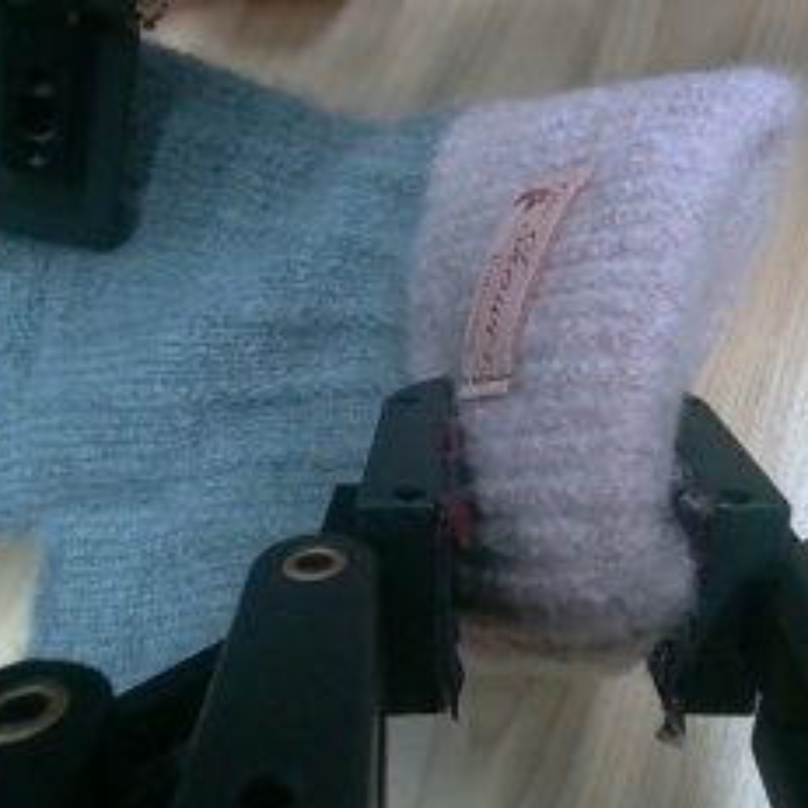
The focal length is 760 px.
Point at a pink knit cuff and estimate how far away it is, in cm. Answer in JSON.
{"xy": [578, 582], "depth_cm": 8.4}
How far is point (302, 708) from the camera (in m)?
0.053
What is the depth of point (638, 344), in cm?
8.9
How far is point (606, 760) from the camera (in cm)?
12.4
